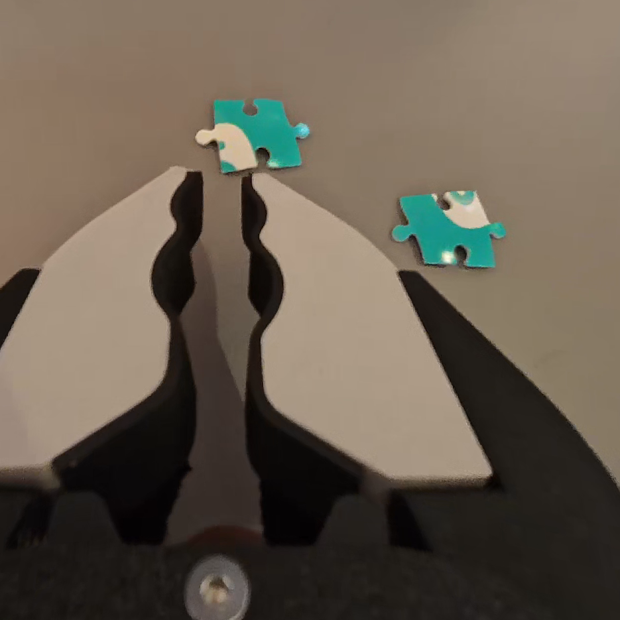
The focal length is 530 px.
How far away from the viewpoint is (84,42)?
172 millimetres

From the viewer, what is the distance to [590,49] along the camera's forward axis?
0.227 meters

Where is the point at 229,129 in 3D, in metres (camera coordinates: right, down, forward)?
(-0.029, -0.064, 0.177)

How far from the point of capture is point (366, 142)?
19.4cm

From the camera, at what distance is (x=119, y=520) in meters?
0.153

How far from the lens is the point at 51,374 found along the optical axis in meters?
0.072

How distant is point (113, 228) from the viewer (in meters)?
0.098

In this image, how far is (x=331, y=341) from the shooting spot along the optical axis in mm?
84

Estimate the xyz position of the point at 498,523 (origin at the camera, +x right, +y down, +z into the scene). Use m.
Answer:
(0.019, 0.022, 0.067)

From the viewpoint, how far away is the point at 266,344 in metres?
0.081

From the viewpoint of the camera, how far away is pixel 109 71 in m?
0.173
